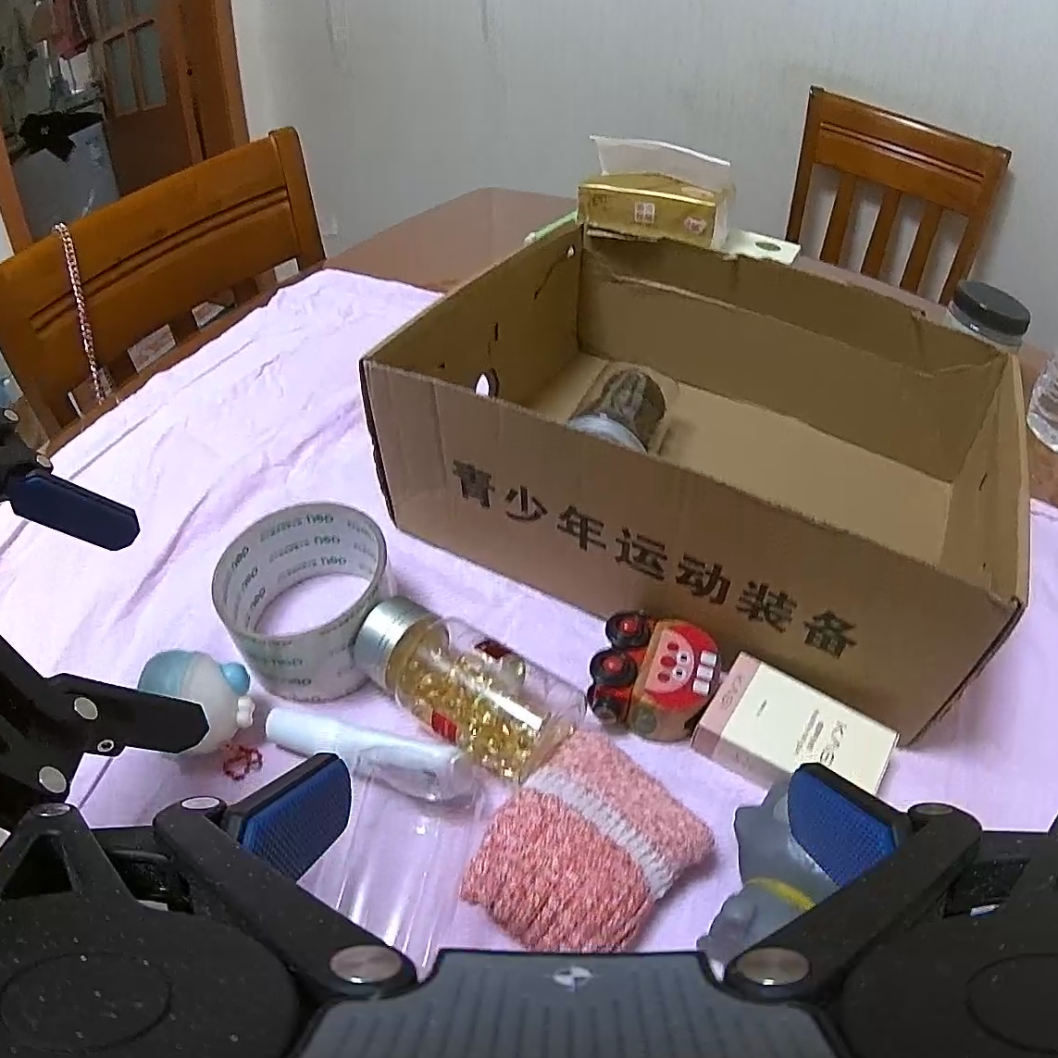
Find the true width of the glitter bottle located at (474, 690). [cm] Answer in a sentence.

The glitter bottle located at (474, 690) has a width of 4.3 centimeters.

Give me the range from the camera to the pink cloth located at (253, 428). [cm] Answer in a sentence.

Looking through the camera, the pink cloth located at (253, 428) is about 41.6 centimeters away.

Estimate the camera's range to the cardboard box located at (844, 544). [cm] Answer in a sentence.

The camera sees the cardboard box located at (844, 544) at a depth of 22.5 centimeters.

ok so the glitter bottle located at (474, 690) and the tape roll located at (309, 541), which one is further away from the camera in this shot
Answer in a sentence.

Comparing the tape roll located at (309, 541) and the glitter bottle located at (474, 690), the more distant object is the tape roll.

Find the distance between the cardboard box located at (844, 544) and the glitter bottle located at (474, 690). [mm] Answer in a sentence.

The cardboard box located at (844, 544) and the glitter bottle located at (474, 690) sit about 146 millimeters from each other.

